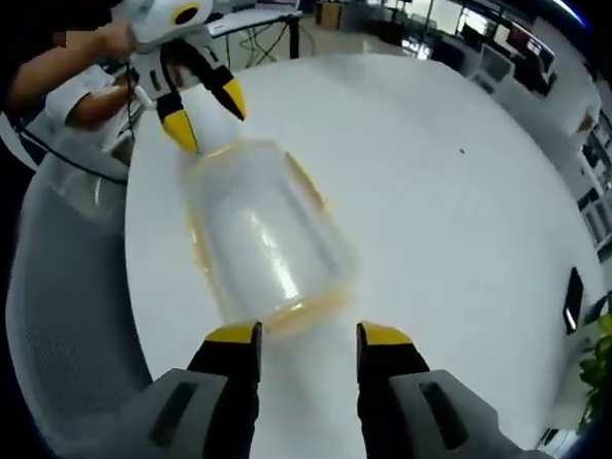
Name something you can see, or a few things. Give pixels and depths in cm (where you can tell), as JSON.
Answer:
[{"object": "chair", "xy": [65, 288]}, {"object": "container", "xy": [265, 236], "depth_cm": 23.9}]

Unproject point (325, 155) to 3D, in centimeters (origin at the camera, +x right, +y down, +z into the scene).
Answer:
(2.8, -10.5, 29.6)

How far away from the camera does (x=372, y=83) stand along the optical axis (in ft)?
1.383

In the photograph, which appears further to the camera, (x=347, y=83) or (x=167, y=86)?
(x=347, y=83)

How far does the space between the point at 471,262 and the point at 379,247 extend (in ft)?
0.445

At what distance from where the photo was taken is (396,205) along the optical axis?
25.9cm

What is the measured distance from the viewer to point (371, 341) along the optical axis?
0.280ft

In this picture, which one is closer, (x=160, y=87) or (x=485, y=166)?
(x=160, y=87)

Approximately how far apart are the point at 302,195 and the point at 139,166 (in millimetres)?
307

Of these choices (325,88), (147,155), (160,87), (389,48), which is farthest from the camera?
(389,48)

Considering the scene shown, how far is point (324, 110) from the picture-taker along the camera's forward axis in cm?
35.0

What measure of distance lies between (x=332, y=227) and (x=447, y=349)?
0.645ft

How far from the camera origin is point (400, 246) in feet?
0.769

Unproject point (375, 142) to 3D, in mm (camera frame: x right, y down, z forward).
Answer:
(108, -136, 312)

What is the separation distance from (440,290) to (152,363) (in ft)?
1.117

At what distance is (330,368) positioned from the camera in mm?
177

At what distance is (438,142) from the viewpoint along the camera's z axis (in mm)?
325

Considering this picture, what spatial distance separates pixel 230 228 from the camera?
243 mm
